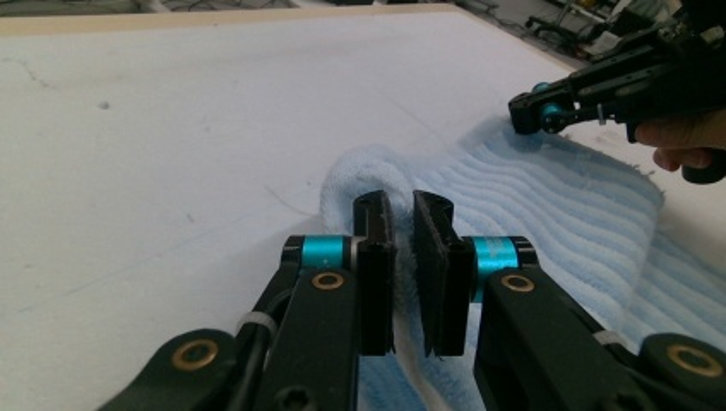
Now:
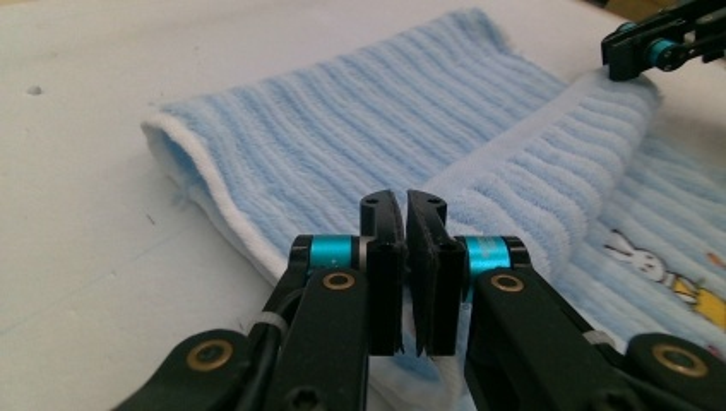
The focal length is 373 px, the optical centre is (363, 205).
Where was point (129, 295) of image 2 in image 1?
[172, 274]
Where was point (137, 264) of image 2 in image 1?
[179, 251]
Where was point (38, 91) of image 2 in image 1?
[106, 106]
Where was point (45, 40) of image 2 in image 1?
[113, 64]
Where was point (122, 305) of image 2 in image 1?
[166, 281]
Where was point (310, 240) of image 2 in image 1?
on the gripper
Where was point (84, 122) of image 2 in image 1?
[141, 134]
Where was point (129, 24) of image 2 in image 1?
[180, 56]
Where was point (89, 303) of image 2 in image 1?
[142, 277]
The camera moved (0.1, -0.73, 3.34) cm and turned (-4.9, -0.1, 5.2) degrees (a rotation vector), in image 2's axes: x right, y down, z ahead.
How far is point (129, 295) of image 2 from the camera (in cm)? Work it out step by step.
In image 1: (172, 274)
Lens distortion: small
Without the rotation = (172, 274) rotated by (4.9, 0.1, -5.2) degrees = (181, 258)
Parallax in x = 181 − 129 = 52 px
Pixels from centre = 181 − 363 = -182 px
Depth = (focal length × move right − pixels from centre × move ahead) / parallax = (373 × 0.1 − (-182) × 3.34) / 52 = (37.3 − (-607.88)) / 52 = 645.18 / 52 = 12.4 cm
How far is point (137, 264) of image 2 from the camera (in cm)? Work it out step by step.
In image 1: (179, 251)
Lens distortion: small
Without the rotation = (179, 251) rotated by (4.9, 0.1, -5.2) degrees = (185, 235)
Parallax in x = 185 − 137 = 48 px
Pixels from centre = 185 − 363 = -178 px
Depth = (focal length × move right − pixels from centre × move ahead) / parallax = (373 × 0.1 − (-178) × 3.34) / 48 = (37.3 − (-594.52)) / 48 = 631.82 / 48 = 13.2 cm
